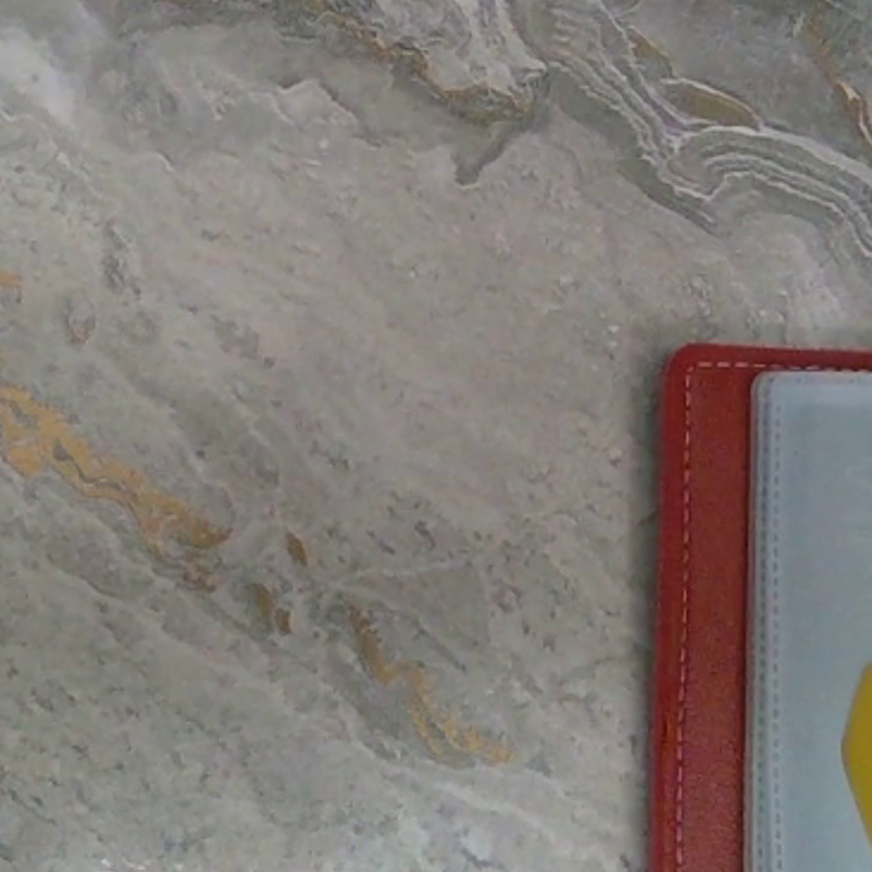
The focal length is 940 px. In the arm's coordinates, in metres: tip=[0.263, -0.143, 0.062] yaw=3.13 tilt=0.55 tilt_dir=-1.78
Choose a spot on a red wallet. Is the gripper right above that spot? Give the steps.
Red wallet: pixel (696, 863)
Where the gripper would land: (340, 626)
Error right in the image: about 0.053 m
Error up in the image: about -0.036 m
Image right, in the arm's axes = (cos(yaw), sin(yaw)) = (cos(3.13), sin(3.13)) = (-1.000, 0.012)
Image up, in the arm's axes = (-sin(yaw), cos(yaw)) = (-0.012, -1.000)
Move = error right * image right + error up * image up = 0.053 * (-1.000, 0.012) + (-0.036) * (-0.012, -1.000) = (-0.053, 0.037) m
Target = tip + move = (0.263, -0.143) + (-0.053, 0.037) = (0.210, -0.106) m
Distance to move = sqrt((-0.053)^2 + 0.037^2) = 0.065 m
Lined up (within 0.02 m)? 0.065 >= 0.02, so no
